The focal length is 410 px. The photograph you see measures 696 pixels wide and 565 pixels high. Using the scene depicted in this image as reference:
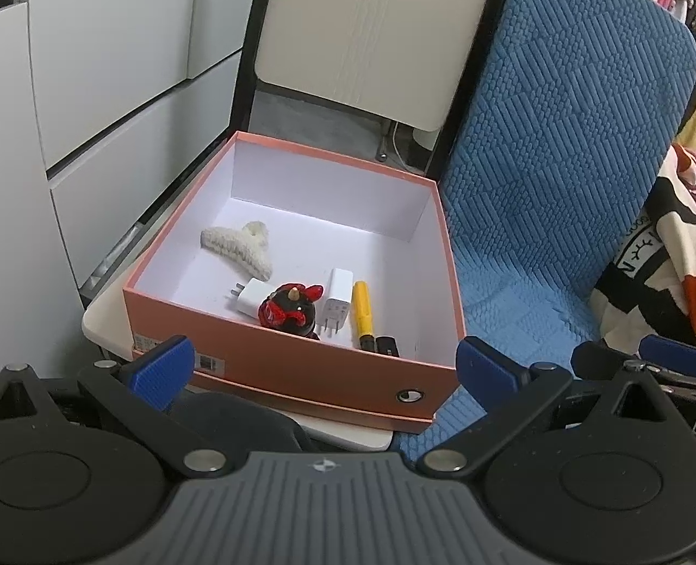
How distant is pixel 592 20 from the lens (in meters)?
0.422

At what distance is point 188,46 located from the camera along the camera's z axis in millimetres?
624

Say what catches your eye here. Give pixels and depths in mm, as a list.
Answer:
- open pink box (273,366): 365 mm
- blue quilted chair (555,165): 569 mm

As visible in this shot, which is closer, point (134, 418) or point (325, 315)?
point (134, 418)

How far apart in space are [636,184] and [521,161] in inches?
8.89

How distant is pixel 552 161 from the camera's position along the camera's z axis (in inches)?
22.30

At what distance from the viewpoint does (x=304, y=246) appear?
611 mm

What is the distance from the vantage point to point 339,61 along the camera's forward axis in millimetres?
549

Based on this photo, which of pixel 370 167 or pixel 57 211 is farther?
pixel 370 167

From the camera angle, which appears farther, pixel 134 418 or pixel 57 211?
pixel 57 211

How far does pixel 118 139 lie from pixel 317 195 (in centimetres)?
33.0

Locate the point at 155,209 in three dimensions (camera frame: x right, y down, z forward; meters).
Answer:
(-0.397, -0.147, 0.774)

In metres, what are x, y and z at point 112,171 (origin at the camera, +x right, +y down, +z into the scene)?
(-0.365, -0.167, 0.546)

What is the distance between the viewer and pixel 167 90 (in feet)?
2.113

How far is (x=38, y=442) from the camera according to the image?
0.056 meters

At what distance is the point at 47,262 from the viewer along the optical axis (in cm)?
44.5

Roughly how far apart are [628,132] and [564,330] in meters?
0.346

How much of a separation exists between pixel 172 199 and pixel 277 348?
0.611 m
